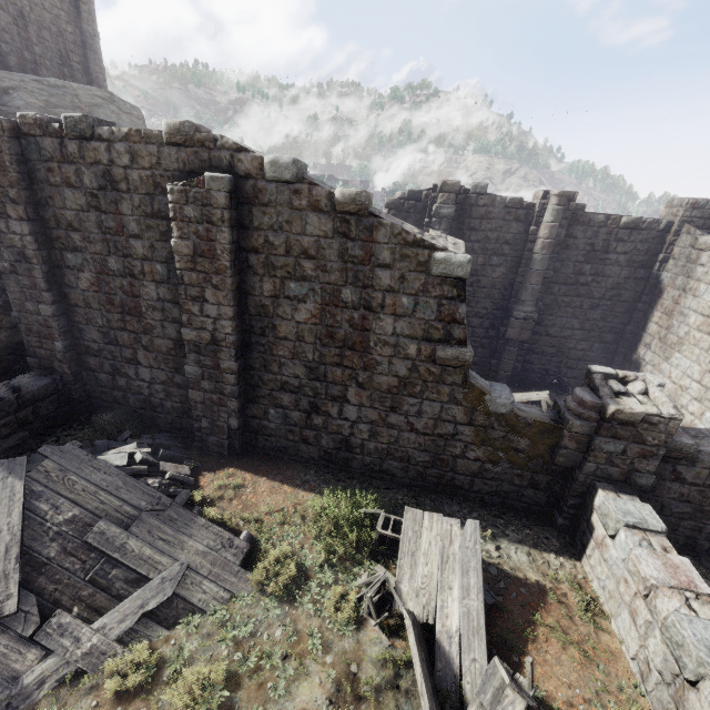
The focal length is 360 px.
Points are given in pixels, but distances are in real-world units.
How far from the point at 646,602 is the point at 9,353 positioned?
15.8 metres

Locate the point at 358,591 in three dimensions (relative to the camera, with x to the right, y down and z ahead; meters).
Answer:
(0.07, 4.15, 6.22)

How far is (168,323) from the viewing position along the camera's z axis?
877 cm

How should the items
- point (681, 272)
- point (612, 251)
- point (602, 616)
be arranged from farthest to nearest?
1. point (612, 251)
2. point (681, 272)
3. point (602, 616)

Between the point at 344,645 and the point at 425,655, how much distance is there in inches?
49.1

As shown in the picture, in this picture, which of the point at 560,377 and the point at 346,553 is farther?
the point at 560,377

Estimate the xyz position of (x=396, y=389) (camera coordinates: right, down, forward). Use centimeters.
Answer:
(96, 81, 823)

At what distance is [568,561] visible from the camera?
758 centimetres

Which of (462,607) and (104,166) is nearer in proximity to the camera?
(462,607)

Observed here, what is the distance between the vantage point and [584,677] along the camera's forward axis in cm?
554

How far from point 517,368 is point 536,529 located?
31.8 ft

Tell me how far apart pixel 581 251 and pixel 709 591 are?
12741 millimetres

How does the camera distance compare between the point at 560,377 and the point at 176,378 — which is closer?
the point at 176,378

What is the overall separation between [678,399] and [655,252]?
603cm

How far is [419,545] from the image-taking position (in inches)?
265

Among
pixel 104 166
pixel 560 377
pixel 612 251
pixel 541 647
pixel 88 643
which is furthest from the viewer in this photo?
pixel 560 377

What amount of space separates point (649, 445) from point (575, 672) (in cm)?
433

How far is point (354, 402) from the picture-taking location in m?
8.58

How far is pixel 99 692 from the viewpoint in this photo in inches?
185

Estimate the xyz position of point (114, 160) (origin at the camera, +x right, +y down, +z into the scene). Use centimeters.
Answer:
(-506, -410, 747)

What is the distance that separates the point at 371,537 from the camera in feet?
23.9

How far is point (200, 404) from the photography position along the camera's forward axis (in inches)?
359

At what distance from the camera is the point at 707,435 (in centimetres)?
758
